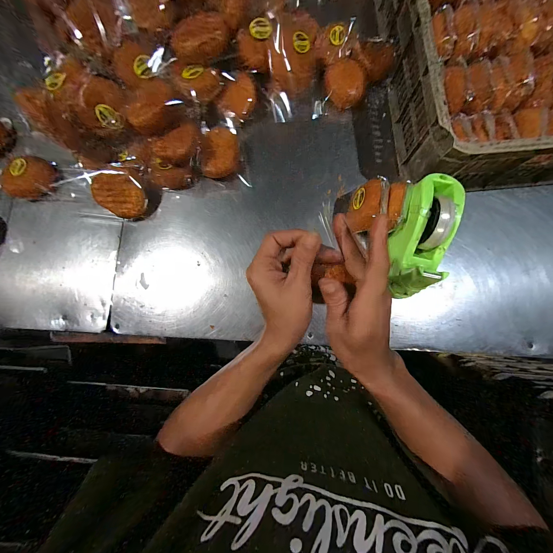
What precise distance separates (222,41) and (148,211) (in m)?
0.351

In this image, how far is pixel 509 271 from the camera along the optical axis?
453mm

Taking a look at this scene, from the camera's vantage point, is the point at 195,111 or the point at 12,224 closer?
the point at 195,111

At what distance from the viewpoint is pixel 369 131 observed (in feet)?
1.731

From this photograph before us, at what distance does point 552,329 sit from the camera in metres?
0.455

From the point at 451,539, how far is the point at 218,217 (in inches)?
20.48

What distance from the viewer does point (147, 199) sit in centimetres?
49.4

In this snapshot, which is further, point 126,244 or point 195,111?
point 126,244

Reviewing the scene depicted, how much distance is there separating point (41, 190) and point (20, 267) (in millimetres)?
170

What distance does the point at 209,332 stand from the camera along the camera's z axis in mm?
481

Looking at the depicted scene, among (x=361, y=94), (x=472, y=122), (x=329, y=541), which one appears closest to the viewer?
(x=329, y=541)

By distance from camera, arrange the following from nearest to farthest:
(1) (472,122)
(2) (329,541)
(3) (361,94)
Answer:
(2) (329,541), (1) (472,122), (3) (361,94)

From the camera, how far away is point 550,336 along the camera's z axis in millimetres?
453

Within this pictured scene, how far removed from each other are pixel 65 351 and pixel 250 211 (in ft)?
2.260

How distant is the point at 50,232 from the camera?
0.519 m

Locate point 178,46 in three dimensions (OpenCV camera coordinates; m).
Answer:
(-0.184, -0.432, 0.447)

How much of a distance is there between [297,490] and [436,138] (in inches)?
19.71

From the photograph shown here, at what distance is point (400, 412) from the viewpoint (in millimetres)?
248

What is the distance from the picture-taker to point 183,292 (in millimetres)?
488

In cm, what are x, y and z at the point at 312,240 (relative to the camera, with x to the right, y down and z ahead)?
(3.3, -3.3, 21.8)

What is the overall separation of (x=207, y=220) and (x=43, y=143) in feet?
1.276

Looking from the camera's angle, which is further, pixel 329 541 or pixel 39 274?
pixel 39 274

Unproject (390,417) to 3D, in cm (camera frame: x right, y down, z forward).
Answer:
(12.4, 15.3, 25.9)
